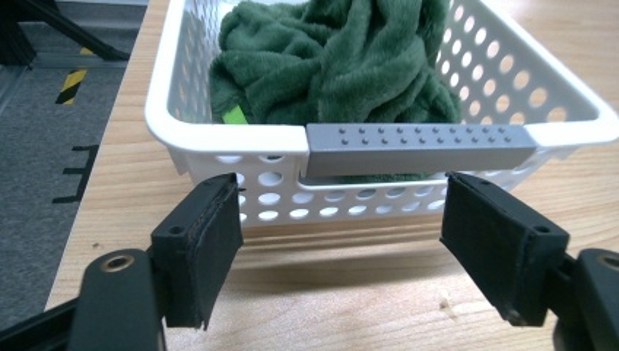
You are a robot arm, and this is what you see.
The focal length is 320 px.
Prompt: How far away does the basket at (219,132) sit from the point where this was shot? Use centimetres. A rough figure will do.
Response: roughly 9 centimetres

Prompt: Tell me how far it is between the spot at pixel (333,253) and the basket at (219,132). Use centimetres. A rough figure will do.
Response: roughly 9 centimetres

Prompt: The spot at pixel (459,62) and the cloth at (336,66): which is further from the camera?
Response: the spot at pixel (459,62)

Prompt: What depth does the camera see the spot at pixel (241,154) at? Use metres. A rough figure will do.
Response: roughly 0.09 metres

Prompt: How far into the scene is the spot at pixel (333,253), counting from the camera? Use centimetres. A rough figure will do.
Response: roughly 15 centimetres

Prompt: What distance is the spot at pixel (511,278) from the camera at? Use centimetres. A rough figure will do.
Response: roughly 7 centimetres

